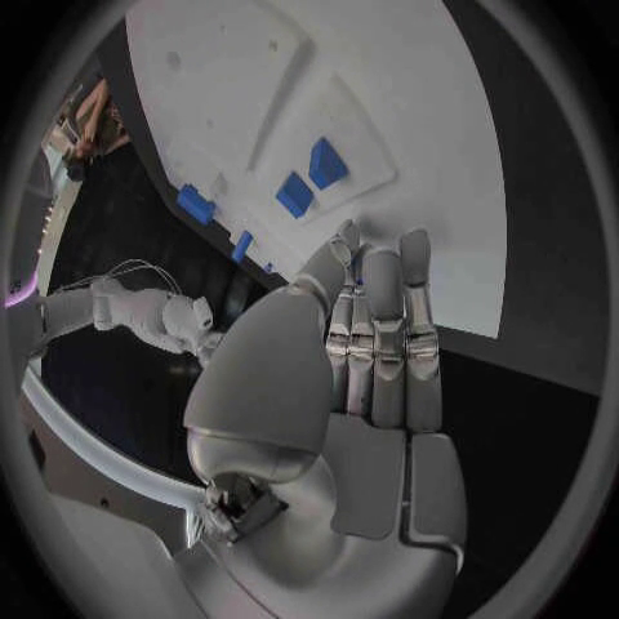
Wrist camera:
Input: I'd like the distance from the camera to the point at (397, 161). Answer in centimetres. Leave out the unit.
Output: 7.5
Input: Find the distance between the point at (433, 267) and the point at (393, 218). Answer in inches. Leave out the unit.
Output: 1.9
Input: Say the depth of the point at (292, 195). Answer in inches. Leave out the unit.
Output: 4.2
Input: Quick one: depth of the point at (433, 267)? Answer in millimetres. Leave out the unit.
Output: 122
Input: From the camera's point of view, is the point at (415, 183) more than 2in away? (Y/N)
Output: Y
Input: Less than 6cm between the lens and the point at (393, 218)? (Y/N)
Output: N
